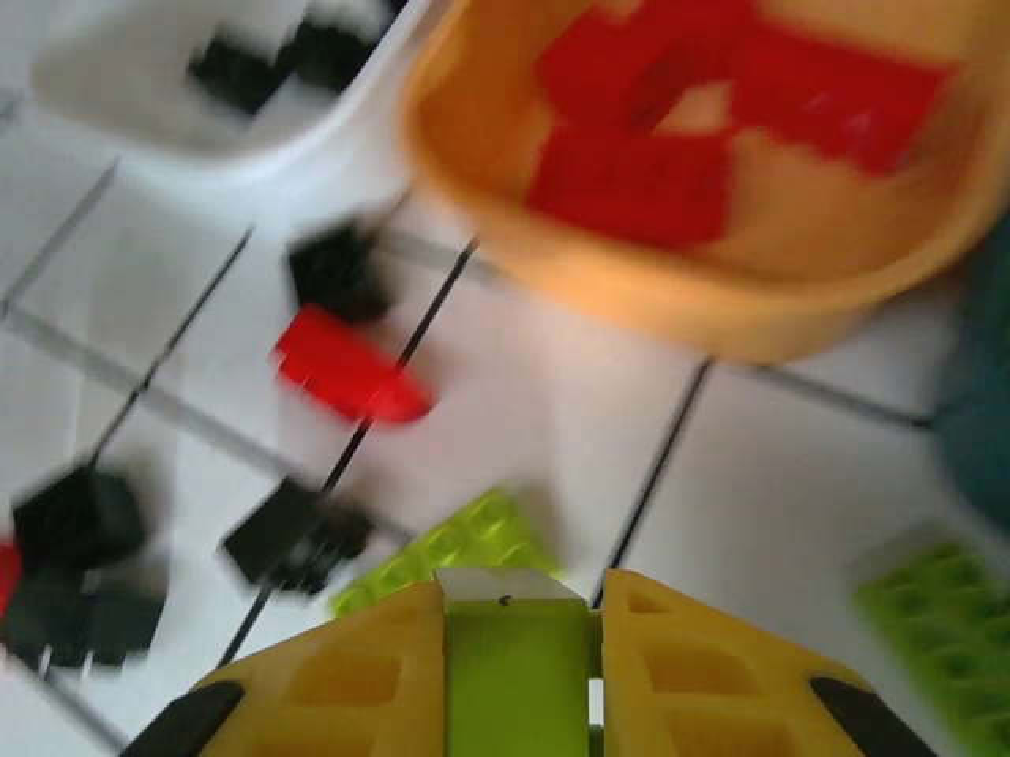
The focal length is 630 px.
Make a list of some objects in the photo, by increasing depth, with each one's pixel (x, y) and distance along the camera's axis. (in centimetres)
dark teal container: [972, 417], 13.8 cm
black toy brick: [288, 543], 18.0 cm
black toy brick: [52, 609], 18.9 cm
red toy brick: [865, 108], 19.6 cm
red toy brick: [321, 355], 20.3 cm
red toy brick: [668, 191], 20.6 cm
black toy brick: [89, 518], 20.9 cm
orange plastic bin: [811, 243], 21.1 cm
red toy brick: [600, 71], 22.0 cm
red toy brick: [706, 37], 22.2 cm
black toy brick: [333, 270], 22.8 cm
black toy brick: [329, 57], 27.2 cm
white plastic bin: [109, 76], 27.3 cm
black toy brick: [232, 73], 28.4 cm

